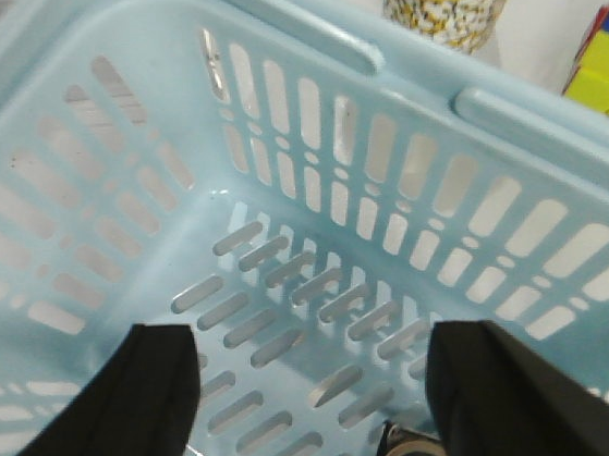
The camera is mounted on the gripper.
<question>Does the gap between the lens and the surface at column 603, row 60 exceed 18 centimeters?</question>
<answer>yes</answer>
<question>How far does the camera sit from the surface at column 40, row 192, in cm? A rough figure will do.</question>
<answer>I'd say 26 centimeters.</answer>
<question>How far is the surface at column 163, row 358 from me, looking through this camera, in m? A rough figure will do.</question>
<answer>It's about 0.10 meters away.</answer>
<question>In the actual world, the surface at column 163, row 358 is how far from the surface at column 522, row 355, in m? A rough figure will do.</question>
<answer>Looks like 0.07 meters.</answer>
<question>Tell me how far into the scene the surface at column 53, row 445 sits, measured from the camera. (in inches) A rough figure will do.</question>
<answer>That's 3 inches.</answer>
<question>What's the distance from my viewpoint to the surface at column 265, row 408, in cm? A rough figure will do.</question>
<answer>Roughly 33 centimeters from the viewpoint.</answer>
